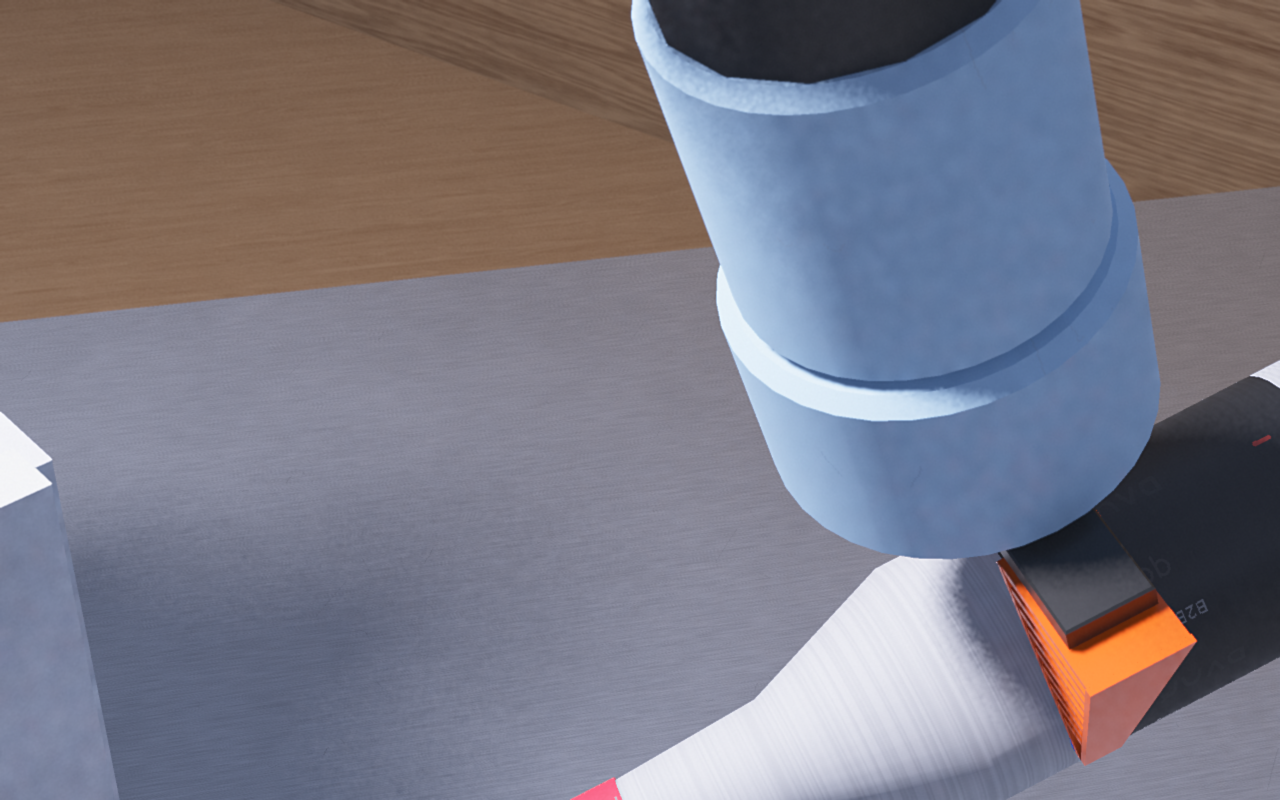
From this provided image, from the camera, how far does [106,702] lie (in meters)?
0.74

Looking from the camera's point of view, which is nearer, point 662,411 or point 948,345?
point 948,345

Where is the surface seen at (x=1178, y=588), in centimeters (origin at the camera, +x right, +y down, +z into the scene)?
(11.7, 4.1, 43.1)

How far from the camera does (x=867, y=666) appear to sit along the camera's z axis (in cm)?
43.8

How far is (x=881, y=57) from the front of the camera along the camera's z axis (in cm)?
29.1

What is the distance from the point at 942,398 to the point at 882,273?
3.1 cm

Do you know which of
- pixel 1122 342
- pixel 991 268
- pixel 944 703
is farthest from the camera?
pixel 944 703

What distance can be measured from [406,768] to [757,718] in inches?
11.69

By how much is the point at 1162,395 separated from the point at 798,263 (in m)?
0.63

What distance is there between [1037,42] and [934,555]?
0.360 feet

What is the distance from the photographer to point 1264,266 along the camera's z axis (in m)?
1.00

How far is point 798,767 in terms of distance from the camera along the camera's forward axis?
440 millimetres

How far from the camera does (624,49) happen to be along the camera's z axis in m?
2.89

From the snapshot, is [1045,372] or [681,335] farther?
[681,335]

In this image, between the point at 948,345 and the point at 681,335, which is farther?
the point at 681,335

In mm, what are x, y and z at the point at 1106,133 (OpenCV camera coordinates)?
(584, -334, 2491)

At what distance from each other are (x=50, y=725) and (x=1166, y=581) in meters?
0.23

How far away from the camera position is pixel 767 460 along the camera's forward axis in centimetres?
86.7

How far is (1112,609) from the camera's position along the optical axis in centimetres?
35.9

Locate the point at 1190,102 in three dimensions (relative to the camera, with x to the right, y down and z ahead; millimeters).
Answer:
(665, -359, 2403)

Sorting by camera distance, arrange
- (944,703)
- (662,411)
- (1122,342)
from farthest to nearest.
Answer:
(662,411), (944,703), (1122,342)

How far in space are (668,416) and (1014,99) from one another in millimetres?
594

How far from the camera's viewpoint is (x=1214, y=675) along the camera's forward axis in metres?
0.44
